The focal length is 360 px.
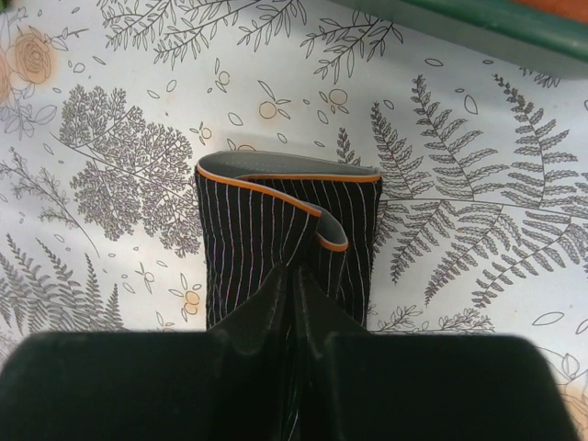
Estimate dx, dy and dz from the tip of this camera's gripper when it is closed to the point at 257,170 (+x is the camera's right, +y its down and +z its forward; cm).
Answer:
(-1.5, -4.3, 0.9)

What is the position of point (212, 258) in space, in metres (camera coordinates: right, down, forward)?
(-0.037, 0.016, 0.165)

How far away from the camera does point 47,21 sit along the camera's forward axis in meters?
0.194

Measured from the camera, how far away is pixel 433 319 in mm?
174

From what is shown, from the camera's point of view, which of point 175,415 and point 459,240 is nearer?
point 175,415

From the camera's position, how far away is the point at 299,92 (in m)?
0.163

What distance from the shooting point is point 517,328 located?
162mm

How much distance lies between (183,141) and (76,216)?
0.098m

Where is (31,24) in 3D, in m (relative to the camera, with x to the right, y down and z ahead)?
(-0.145, -0.111, 0.197)

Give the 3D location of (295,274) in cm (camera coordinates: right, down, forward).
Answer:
(0.0, 1.8, 13.5)

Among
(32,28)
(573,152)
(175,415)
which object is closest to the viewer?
(175,415)

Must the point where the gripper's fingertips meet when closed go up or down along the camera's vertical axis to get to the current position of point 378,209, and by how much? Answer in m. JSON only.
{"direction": "up", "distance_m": 0.026}

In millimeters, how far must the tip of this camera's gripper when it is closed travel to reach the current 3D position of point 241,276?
22

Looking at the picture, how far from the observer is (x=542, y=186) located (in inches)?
5.63

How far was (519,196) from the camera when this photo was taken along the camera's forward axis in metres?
0.147

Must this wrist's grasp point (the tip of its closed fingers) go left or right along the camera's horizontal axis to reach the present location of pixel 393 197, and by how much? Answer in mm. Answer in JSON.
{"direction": "right", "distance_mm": 46}

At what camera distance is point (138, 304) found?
0.769 ft

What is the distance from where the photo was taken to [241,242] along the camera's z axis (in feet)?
0.492

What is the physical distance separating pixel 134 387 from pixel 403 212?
0.148 meters

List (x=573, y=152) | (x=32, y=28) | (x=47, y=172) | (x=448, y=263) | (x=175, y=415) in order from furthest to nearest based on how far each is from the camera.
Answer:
(x=47, y=172) > (x=32, y=28) > (x=448, y=263) > (x=573, y=152) > (x=175, y=415)

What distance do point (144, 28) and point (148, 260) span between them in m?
0.127

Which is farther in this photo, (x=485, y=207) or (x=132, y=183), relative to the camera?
(x=132, y=183)

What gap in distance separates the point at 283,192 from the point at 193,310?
0.112m

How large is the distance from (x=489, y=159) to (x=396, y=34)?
0.063m

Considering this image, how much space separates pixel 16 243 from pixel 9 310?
0.216 ft

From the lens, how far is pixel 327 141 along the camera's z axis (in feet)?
0.541

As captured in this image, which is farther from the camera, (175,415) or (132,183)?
(132,183)
